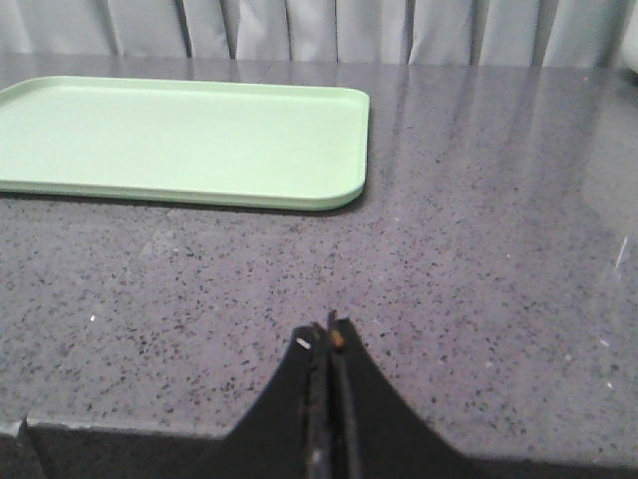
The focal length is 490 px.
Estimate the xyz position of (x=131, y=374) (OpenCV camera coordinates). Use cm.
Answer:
(-7.5, 5.9, 20.0)

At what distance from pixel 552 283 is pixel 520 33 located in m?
0.542

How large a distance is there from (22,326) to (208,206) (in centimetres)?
13.3

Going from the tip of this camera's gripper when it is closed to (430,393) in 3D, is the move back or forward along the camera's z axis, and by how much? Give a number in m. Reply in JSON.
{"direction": "forward", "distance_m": 0.077}

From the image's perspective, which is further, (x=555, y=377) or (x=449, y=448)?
(x=555, y=377)

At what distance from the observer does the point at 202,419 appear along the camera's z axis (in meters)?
0.182

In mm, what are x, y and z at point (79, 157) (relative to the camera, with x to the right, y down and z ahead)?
(-184, -55, 385)

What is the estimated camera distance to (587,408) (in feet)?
0.615

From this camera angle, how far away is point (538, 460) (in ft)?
0.556

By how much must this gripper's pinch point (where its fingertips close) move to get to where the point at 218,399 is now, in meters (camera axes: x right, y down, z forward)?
(-0.040, 0.034, 0.073)

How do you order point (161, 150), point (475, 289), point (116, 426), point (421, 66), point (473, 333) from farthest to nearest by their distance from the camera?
point (421, 66) → point (161, 150) → point (475, 289) → point (473, 333) → point (116, 426)

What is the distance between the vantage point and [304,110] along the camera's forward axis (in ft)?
1.660

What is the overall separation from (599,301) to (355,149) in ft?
0.736

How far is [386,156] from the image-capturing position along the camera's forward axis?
0.408 meters

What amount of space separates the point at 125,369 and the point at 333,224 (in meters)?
0.150

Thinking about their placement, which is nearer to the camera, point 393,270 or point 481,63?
point 393,270

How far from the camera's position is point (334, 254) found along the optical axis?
277 millimetres

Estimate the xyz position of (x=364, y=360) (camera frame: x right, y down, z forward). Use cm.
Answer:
(0.9, 2.5, 9.3)

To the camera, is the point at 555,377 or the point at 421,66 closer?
the point at 555,377

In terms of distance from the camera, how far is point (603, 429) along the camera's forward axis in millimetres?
180

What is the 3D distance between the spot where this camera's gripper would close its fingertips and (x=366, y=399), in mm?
37

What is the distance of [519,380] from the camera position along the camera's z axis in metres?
0.199

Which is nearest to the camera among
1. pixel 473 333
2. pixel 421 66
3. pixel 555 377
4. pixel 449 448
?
pixel 449 448

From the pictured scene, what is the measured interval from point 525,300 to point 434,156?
189 millimetres

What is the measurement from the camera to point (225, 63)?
707 millimetres

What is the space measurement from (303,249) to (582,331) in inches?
5.67

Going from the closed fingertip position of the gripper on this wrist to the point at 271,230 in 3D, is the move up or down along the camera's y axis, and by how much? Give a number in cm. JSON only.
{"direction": "up", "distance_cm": 3.1}
